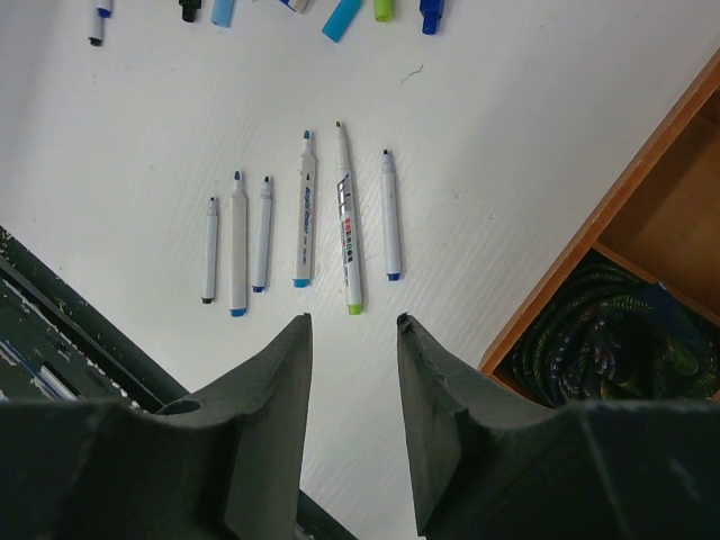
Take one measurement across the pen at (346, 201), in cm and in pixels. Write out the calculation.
Actual span ≈ 13.1 cm
Opposite edges: (341, 124), (355, 314)
Span in the image = sqrt((355 - 341)^2 + (314 - 124)^2) = 191 px
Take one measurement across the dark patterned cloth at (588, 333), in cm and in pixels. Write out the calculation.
Actual span ≈ 7.8 cm
Opposite edges: (521, 337), (705, 327)
Span in the image = sqrt((705 - 521)^2 + (337 - 327)^2) = 184 px
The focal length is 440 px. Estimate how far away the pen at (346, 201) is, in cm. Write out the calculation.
Depth = focal length * actual span / span in the image = 440 * 13.1 / 191 = 30.2 cm
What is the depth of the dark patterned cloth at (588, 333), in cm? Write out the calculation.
Depth = focal length * actual span / span in the image = 440 * 7.8 / 184 = 18.7 cm
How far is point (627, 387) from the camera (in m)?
0.195
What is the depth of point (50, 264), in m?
0.433
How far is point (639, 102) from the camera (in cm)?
23.7
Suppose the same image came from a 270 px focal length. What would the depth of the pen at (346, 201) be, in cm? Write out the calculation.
Depth = focal length * actual span / span in the image = 270 * 13.1 / 191 = 18.5 cm
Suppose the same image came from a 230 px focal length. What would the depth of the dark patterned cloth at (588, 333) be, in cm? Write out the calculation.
Depth = focal length * actual span / span in the image = 230 * 7.8 / 184 = 9.8 cm
